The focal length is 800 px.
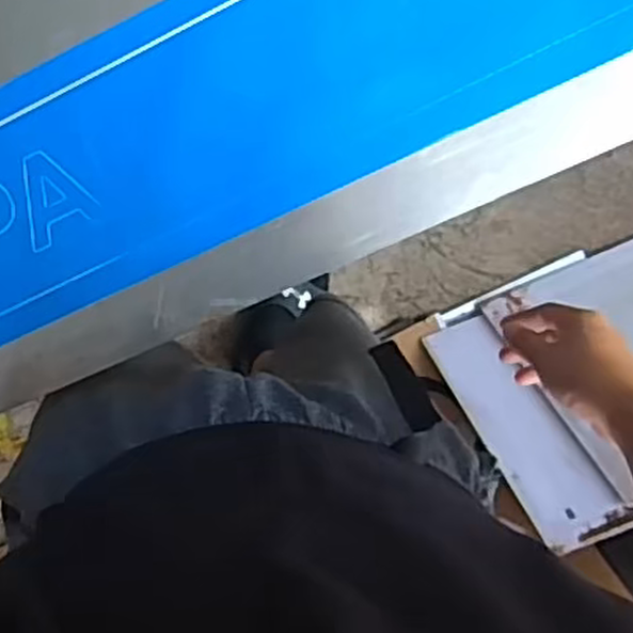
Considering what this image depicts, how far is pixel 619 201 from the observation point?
4.750 feet

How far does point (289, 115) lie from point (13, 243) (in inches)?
10.19

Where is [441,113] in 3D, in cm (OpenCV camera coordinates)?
(9.9, -16.6, 66.4)

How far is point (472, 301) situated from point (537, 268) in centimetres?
12.5

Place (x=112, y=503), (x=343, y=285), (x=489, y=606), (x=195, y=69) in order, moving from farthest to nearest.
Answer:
(x=343, y=285), (x=195, y=69), (x=112, y=503), (x=489, y=606)

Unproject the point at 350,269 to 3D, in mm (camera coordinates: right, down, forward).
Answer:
(55, -84, 1420)

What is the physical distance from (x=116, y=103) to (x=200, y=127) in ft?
0.236

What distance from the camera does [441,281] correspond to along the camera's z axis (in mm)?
1458

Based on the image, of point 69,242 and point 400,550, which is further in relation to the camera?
point 69,242

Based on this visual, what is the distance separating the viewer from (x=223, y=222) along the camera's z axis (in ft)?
2.203

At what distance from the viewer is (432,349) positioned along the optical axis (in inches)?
55.85

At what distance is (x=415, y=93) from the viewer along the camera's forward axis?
2.159 feet

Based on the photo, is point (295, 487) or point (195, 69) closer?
point (295, 487)

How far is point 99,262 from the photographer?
66.4cm

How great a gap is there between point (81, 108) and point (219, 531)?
406 mm

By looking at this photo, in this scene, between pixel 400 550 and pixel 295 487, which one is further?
pixel 295 487

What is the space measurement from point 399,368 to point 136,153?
286mm

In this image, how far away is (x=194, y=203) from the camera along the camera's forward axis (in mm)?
664

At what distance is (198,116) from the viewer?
64.4 cm

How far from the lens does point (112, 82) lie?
62.7 centimetres

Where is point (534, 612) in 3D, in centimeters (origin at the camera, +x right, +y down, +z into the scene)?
(7.8, 10.8, 31.9)

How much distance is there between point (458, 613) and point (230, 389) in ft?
0.992

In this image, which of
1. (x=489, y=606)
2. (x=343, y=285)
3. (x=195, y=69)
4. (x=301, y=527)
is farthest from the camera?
(x=343, y=285)
